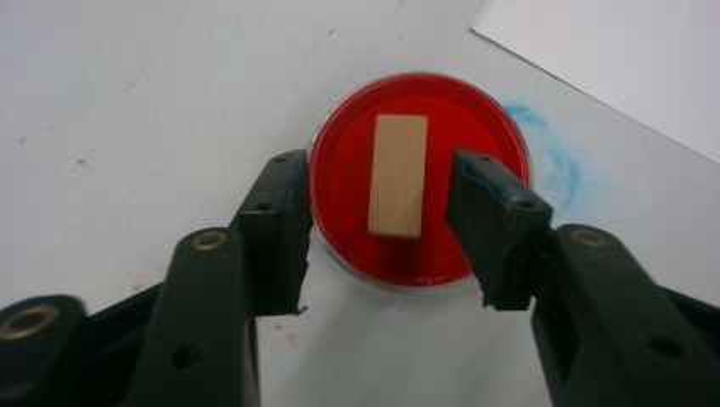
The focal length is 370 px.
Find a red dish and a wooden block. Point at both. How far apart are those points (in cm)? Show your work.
Red dish: pixel (340, 170), depth ≈ 13.1 cm
Wooden block: pixel (398, 175), depth ≈ 10.4 cm
Offset across the image ≈ 1.8 cm
Depth offset = 13.1 - 10.4 = 2.7 cm
Distance = √(offset across the image² + depth offset²) = √(1.8² + 2.7²) = 3.2 cm
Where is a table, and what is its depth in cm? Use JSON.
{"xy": [128, 77], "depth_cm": 16.3}
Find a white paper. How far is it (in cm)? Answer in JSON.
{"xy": [620, 60], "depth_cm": 14.1}
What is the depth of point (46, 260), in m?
0.152
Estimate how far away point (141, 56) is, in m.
0.164
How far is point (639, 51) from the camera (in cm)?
14.1
